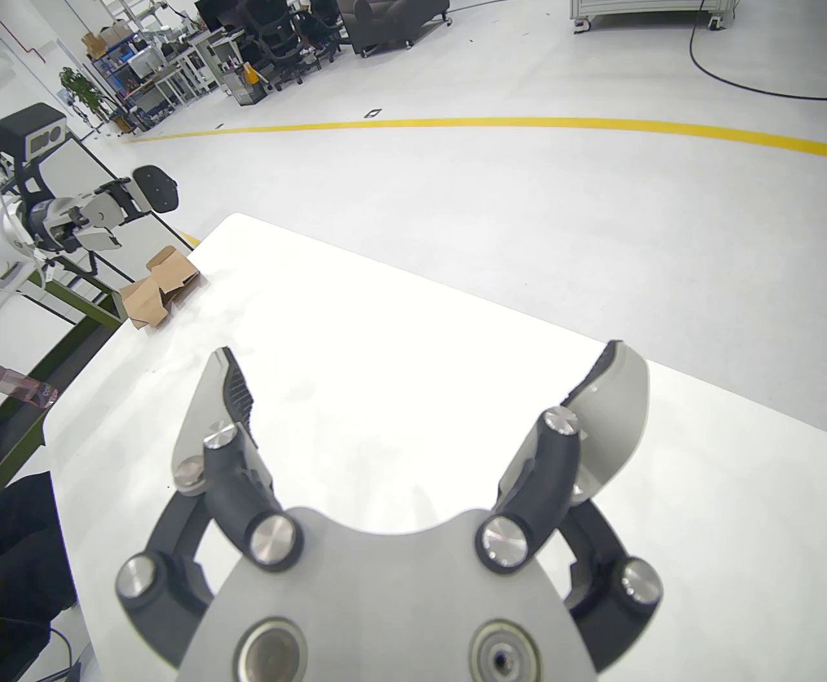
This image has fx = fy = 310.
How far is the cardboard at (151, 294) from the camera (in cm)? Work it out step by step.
Real size ≈ 15.3 cm
Edges: (129, 317), (186, 259)
Apparent size = √((186 - 129)² + (317 - 259)²) = 81 px
Distance = focal length × real size / apparent size = 310 × 15.3 / 81 = 58.6 cm
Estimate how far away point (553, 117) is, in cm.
159.9
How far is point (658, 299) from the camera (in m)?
0.905
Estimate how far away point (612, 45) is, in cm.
188.8
